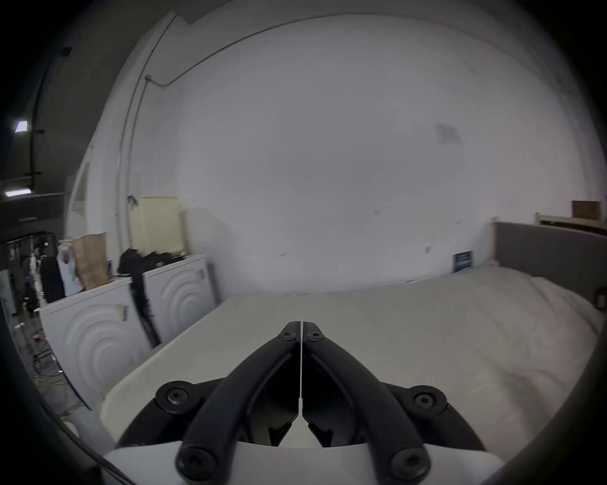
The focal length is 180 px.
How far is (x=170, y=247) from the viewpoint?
1.15 meters

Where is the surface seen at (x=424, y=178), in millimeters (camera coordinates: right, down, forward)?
(801, -428, 970)

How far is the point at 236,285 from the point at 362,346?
3.600 feet

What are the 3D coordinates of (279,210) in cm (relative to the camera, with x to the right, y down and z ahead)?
(-16.6, -22.5, 120.7)

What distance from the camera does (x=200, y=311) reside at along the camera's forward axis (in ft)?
3.62

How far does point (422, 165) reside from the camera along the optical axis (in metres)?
0.96

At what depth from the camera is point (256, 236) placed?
1.26m

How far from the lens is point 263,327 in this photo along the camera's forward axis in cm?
76.5

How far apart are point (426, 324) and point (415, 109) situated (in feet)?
4.50

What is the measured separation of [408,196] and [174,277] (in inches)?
62.03

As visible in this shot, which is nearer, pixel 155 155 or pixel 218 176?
pixel 218 176

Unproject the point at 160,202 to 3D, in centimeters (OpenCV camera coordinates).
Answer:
(-108.4, -31.0, 106.3)

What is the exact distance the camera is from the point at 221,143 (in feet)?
4.06

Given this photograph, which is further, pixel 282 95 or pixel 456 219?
pixel 282 95

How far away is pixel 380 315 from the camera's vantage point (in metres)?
0.73

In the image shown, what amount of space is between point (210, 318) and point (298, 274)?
64.2 cm

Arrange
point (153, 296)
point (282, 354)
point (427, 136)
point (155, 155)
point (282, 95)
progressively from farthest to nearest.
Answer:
point (155, 155)
point (282, 95)
point (427, 136)
point (153, 296)
point (282, 354)

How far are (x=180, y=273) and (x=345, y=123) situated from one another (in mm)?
1478

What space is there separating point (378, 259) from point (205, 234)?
135.3cm

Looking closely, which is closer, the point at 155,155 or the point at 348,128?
the point at 348,128

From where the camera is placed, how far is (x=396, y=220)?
105.1cm

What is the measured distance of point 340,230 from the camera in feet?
3.73

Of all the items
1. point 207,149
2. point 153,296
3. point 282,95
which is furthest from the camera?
point 207,149
